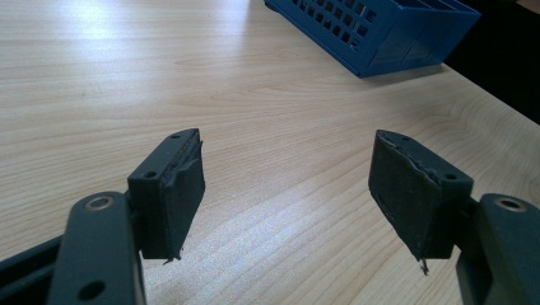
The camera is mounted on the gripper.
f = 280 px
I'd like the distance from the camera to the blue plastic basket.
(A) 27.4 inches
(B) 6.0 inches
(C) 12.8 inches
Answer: (C)
